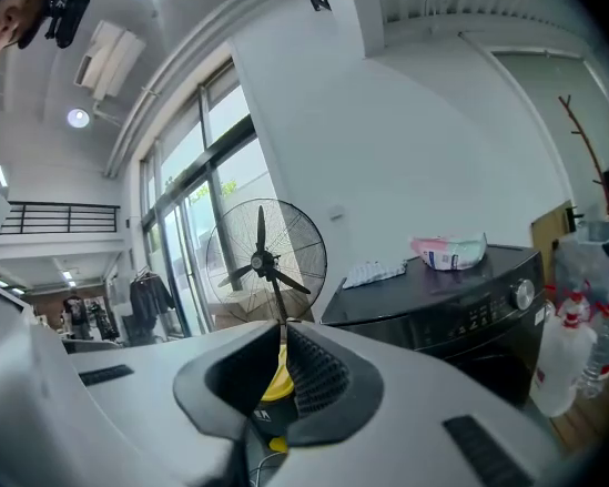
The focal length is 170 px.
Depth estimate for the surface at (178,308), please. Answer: Approx. 229.5 cm
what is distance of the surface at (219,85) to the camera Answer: Approx. 188.2 cm
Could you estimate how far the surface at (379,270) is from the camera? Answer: Approx. 64.3 cm
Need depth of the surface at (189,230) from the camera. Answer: Approx. 213.6 cm
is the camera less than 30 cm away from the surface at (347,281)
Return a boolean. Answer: False
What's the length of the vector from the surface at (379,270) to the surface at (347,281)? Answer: Approx. 14.0 cm
